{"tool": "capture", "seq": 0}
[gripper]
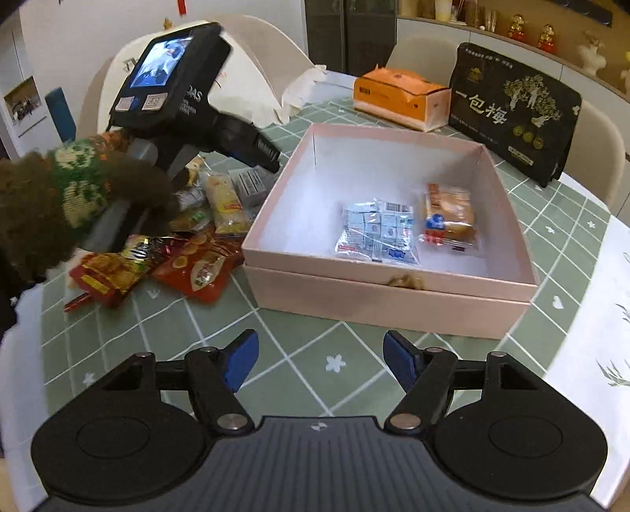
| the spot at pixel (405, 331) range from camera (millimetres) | 211 |
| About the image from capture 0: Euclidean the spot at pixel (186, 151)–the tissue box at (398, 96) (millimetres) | 360 |
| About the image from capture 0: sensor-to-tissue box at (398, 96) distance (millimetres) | 398 |
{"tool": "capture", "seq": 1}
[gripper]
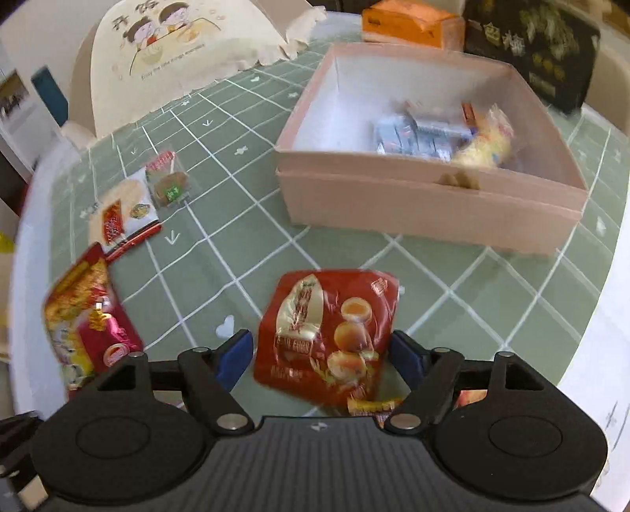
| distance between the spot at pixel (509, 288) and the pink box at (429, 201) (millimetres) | 80 |
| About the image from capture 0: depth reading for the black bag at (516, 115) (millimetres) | 319 |
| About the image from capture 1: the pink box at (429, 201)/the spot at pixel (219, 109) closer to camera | pink box at (429, 201) |
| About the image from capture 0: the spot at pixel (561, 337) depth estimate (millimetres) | 185 |
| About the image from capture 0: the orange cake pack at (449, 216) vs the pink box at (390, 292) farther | orange cake pack |
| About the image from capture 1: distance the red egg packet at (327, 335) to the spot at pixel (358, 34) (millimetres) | 559 |
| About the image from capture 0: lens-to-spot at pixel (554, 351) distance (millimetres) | 179 |
